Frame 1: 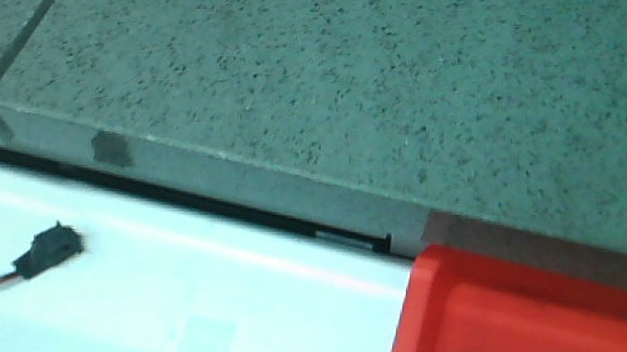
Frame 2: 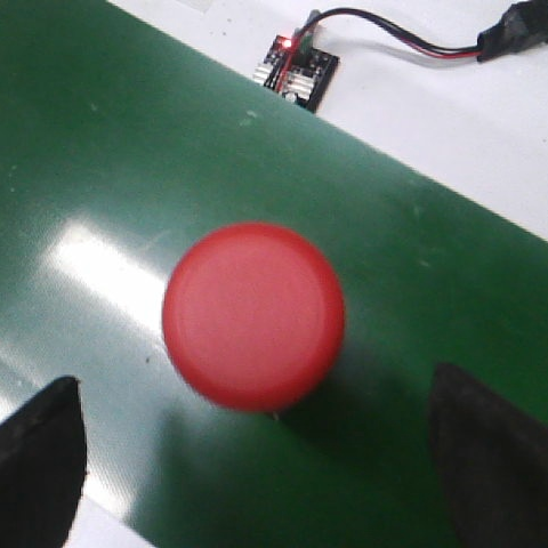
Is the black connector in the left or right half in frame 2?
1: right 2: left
1
